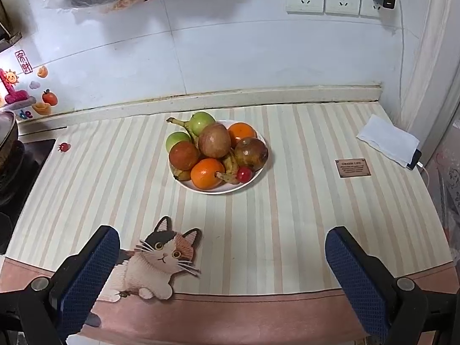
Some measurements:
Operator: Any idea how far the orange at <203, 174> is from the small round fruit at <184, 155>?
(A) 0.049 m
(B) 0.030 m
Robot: (A) 0.049 m
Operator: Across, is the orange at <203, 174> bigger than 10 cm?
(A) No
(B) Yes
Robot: (A) No
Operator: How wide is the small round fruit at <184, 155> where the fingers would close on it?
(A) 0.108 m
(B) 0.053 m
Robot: (B) 0.053 m
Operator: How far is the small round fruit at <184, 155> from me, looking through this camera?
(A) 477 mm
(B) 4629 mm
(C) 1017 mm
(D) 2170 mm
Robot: (A) 477 mm
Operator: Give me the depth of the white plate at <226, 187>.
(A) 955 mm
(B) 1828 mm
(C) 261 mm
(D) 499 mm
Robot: (D) 499 mm
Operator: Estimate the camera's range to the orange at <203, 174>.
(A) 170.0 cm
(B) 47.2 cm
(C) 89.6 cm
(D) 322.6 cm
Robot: (B) 47.2 cm
